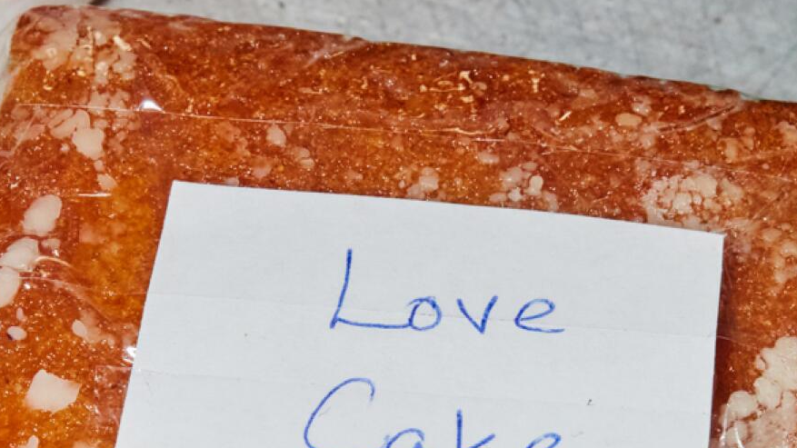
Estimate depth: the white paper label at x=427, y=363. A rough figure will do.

44 centimetres

